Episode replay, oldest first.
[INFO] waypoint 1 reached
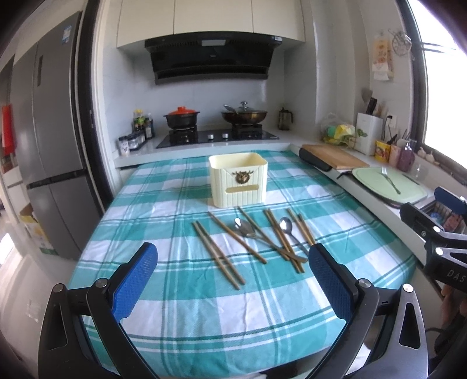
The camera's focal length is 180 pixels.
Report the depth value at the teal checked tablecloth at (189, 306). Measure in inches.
10.2 inches.
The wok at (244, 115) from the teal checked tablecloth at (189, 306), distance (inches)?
40.9 inches.
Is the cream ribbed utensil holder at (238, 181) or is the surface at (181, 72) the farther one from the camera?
The surface at (181, 72).
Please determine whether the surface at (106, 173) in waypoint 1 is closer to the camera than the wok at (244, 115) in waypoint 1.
Yes.
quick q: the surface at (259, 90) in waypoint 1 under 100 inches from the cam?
Yes.
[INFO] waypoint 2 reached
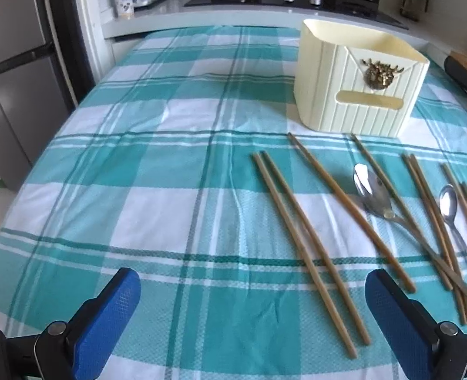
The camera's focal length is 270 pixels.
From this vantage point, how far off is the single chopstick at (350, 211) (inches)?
9.9 inches.
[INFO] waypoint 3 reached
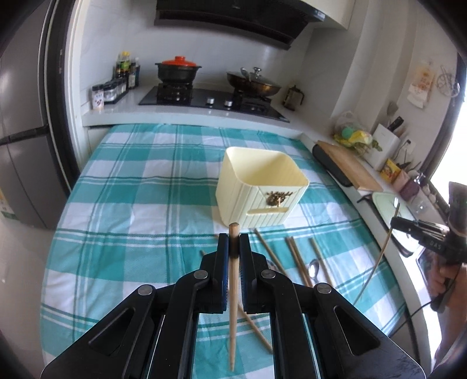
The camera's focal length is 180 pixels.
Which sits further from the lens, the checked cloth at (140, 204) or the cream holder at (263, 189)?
The checked cloth.
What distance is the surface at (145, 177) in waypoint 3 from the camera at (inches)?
16.6 inches.
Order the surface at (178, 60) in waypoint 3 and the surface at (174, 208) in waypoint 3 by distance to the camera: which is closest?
The surface at (174, 208) in waypoint 3.
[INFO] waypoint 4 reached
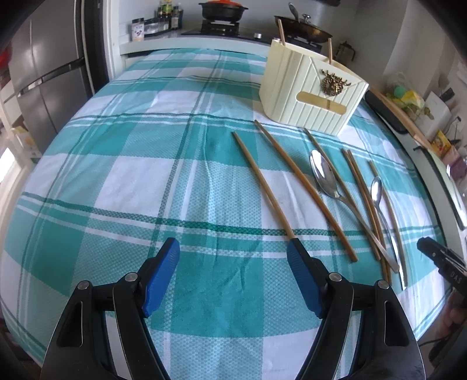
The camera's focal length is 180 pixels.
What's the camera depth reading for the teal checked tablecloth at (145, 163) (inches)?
7.4 inches.
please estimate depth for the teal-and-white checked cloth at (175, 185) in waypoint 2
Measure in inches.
11.1 inches.
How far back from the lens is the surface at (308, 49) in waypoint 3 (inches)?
36.6 inches.
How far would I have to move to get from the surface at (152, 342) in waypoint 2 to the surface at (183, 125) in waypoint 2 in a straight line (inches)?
10.6 inches.
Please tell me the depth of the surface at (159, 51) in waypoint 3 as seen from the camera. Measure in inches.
31.8 inches.
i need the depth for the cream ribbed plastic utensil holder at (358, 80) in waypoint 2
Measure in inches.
10.7 inches.
